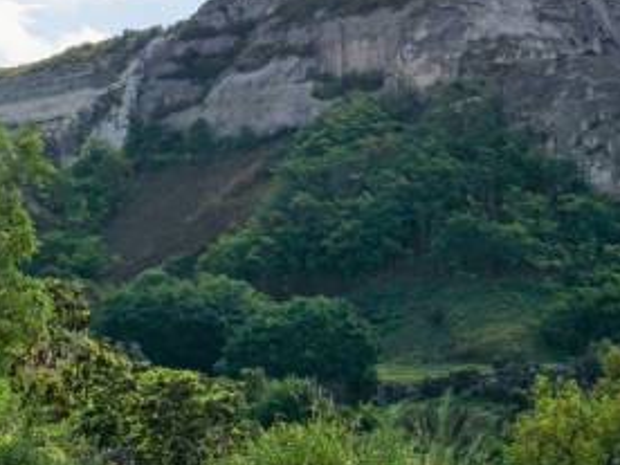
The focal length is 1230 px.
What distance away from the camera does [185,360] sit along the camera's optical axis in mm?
73575

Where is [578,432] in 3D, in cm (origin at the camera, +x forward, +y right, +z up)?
(2353, 517, -386)

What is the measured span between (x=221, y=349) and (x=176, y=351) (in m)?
2.82

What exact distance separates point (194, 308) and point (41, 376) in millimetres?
51491

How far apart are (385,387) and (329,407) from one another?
52.4m

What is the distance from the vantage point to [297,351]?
6679 centimetres

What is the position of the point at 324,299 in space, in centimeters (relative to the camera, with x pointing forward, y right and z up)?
(7127, 86, -389)

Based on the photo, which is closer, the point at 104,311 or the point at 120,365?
the point at 120,365

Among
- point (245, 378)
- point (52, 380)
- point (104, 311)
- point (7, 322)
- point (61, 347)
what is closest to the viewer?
point (7, 322)

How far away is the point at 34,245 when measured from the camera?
55.1 feet

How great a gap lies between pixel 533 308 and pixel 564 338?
6.67 m

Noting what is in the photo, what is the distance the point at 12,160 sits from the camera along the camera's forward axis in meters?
16.6

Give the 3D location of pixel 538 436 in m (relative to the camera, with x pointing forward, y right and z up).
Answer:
(23.36, 4.35, -3.91)

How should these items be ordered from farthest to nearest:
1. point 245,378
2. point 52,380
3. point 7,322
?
point 245,378 > point 52,380 > point 7,322

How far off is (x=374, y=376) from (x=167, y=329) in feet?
48.6

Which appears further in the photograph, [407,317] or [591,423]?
[407,317]

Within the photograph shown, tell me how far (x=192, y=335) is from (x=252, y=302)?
458cm

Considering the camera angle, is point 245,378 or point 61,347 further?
point 245,378

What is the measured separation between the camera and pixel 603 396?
26711 millimetres

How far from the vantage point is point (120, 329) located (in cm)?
7417

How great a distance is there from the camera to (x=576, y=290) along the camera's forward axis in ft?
237

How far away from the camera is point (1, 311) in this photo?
1610 cm

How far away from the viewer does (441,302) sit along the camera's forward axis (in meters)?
78.6
